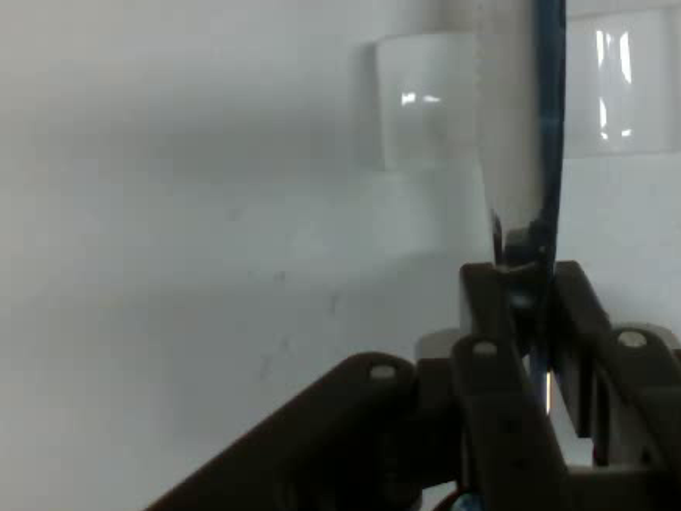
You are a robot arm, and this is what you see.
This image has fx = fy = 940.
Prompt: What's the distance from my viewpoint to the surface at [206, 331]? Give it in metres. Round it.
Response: 0.25 m

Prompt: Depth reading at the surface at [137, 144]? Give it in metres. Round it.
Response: 0.24 m

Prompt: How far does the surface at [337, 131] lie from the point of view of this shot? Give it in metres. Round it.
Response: 0.23 m

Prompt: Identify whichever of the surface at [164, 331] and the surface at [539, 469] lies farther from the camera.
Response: The surface at [164, 331]

